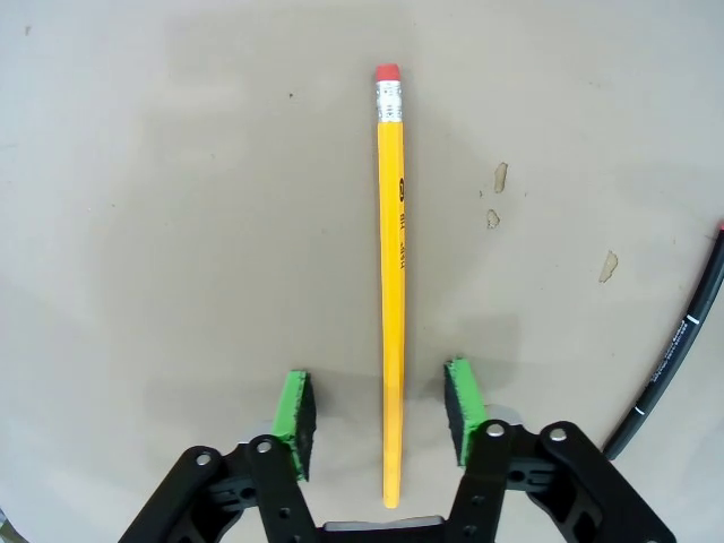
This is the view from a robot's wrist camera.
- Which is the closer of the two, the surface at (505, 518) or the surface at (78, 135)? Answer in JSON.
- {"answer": "surface at (78, 135)"}
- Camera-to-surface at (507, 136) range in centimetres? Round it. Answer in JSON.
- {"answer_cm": 12}
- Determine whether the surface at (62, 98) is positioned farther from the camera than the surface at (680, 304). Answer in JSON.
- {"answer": false}
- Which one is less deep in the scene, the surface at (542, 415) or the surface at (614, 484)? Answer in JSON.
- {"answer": "surface at (614, 484)"}
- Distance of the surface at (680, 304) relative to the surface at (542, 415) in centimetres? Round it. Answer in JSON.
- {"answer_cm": 8}
